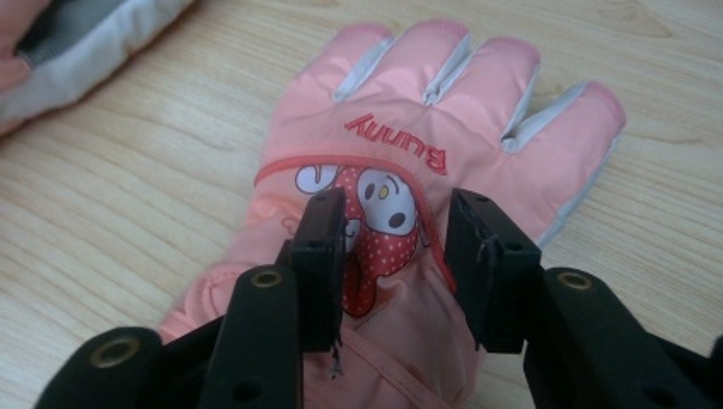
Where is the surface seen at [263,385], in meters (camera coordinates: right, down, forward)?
(-0.012, 0.023, 0.046)

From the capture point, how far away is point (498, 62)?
0.137 meters

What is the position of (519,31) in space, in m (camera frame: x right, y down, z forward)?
(0.080, -0.087, 0.185)

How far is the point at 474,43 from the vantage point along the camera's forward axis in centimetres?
18.1

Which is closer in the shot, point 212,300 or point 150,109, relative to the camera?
point 212,300

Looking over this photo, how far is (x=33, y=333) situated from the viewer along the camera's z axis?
12.1cm

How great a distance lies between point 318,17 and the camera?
180 millimetres

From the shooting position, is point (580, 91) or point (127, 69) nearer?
point (580, 91)

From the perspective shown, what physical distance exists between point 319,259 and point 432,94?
85mm

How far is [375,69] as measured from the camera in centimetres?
14.0

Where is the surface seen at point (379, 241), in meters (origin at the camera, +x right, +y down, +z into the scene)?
(0.005, 0.010, 0.101)

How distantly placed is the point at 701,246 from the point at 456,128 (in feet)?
0.382

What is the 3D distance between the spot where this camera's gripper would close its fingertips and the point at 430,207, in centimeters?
1.3

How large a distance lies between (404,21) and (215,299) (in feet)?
0.510

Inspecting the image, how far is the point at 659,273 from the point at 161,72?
0.221 m

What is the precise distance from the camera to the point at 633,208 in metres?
0.152

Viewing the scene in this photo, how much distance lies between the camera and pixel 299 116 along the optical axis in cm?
13.4

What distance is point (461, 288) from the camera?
0.089 metres

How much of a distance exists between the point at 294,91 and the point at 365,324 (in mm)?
90

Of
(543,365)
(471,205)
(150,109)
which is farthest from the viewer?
(150,109)

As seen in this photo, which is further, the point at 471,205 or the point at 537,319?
the point at 471,205

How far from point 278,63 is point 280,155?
68 mm

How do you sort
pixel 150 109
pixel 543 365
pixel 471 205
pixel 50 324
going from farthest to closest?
pixel 150 109, pixel 50 324, pixel 471 205, pixel 543 365

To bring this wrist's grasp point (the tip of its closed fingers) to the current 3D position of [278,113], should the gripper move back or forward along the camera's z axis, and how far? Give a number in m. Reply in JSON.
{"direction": "forward", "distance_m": 0.026}

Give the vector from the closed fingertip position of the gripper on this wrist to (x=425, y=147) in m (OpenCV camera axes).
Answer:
(0.011, -0.024, 0.003)

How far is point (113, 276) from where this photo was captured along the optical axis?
129 mm

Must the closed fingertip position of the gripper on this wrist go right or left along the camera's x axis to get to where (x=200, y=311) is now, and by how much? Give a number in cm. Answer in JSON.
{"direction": "left", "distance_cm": 5.1}
